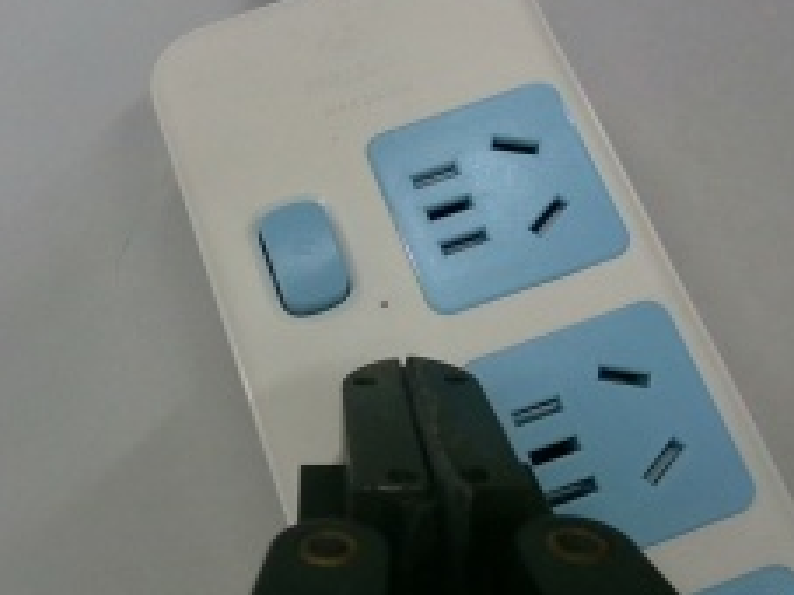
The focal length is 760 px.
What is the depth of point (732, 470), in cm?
11.1
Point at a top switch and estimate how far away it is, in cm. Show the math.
Position in the image: (302, 257)
Edge pixels: (271, 269), (341, 246)
Size in pixels = sqrt((341 - 271)^2 + (269 - 246)^2) = 74 px
Real size ≈ 1.2 cm
Depth = focal length * real size / size in pixels = 760 * 1.2 / 74 = 12.3 cm
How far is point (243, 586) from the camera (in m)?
0.14
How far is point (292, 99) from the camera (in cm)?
13.3
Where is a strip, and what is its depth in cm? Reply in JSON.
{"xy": [215, 110], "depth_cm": 13.4}
